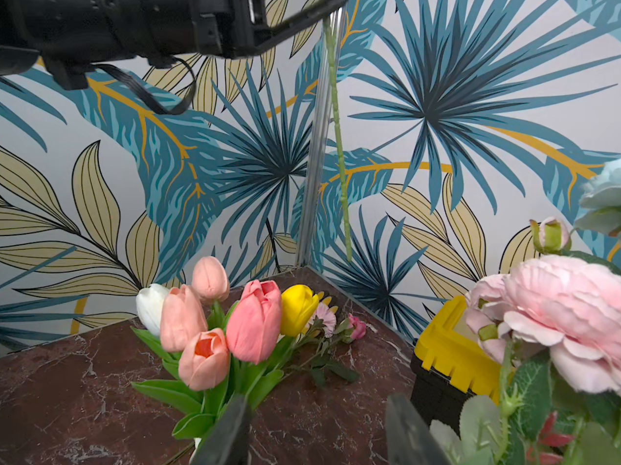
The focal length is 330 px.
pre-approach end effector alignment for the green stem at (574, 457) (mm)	right: 134 / down: 92
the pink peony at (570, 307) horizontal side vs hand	right
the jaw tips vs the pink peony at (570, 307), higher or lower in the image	lower
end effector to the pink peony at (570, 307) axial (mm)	58
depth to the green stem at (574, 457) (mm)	172
